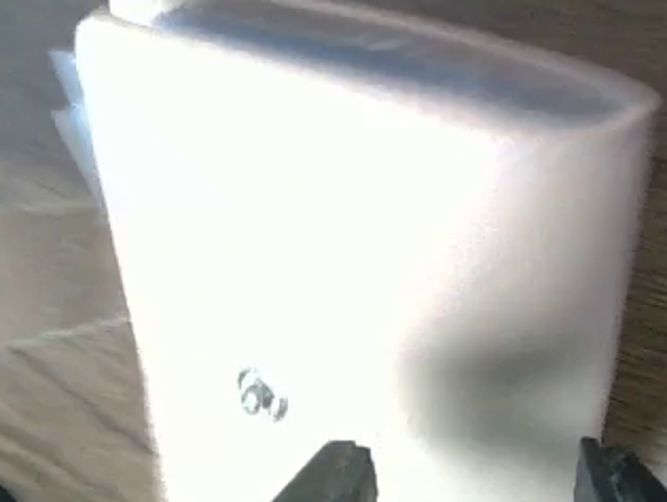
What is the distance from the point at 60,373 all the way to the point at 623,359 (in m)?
0.173

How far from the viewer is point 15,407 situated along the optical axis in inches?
10.55

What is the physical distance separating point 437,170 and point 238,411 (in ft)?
0.194

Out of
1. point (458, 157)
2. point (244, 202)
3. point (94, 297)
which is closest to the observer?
point (458, 157)

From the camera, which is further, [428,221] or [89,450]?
[89,450]

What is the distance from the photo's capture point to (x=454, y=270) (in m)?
0.100

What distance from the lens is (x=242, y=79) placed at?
0.346 feet

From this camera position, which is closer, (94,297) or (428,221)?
(428,221)

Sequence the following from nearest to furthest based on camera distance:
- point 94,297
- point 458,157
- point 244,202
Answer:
point 458,157
point 244,202
point 94,297

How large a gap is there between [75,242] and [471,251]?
0.505 ft

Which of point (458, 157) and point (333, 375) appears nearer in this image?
point (458, 157)

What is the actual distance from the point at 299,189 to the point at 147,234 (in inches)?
1.38

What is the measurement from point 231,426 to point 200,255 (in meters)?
0.030

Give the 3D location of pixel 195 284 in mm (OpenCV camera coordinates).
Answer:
(-20, 5, 128)

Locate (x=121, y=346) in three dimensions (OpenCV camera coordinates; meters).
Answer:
(-0.053, 0.024, 0.225)

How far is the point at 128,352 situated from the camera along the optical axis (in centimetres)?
22.4

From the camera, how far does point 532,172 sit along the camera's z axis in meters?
0.092

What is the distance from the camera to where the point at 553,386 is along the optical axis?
0.106m

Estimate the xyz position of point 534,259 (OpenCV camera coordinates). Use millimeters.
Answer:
(24, 1, 97)

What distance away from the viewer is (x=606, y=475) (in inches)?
3.23

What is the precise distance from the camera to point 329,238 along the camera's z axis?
107 mm

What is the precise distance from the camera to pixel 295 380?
123 mm

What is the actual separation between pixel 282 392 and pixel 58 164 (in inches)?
5.55
